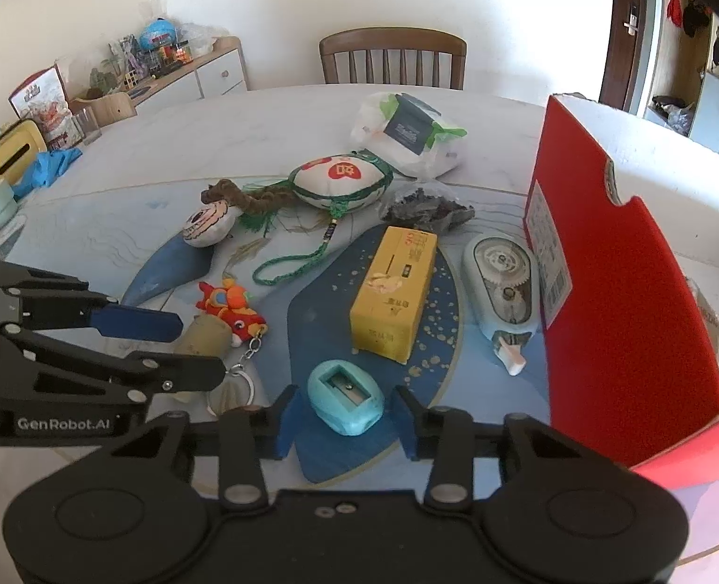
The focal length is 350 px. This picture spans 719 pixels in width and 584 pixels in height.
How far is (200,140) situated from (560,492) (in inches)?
19.84

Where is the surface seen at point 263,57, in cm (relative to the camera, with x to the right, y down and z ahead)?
(-33.5, -85.5, 102.2)

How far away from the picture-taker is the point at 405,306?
0.167 meters

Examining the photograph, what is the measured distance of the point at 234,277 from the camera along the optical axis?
232 mm

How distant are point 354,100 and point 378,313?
398 mm

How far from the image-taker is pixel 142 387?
0.358 ft

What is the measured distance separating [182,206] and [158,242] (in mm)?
50

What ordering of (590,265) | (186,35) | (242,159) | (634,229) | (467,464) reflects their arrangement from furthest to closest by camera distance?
(186,35), (242,159), (590,265), (634,229), (467,464)

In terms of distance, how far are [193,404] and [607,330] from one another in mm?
205

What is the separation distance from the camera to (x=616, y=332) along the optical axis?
105 millimetres

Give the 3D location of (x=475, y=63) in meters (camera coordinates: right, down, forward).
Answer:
(0.393, -0.768, 0.940)

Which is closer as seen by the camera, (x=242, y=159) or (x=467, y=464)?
(x=467, y=464)

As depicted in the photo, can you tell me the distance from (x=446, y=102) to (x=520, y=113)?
0.106 metres

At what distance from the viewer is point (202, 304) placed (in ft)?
0.666

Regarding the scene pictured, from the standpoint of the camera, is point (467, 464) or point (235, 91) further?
point (235, 91)

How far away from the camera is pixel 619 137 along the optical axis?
17.6 cm

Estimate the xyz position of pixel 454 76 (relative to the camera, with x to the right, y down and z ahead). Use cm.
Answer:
(29.7, -67.1, 90.9)

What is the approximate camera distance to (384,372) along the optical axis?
0.179m

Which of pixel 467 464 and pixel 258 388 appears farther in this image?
pixel 258 388

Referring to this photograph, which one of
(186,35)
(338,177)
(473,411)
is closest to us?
(473,411)

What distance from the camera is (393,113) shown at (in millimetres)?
289

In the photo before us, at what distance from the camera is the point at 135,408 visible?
3.62 inches

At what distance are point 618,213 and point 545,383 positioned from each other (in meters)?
0.101
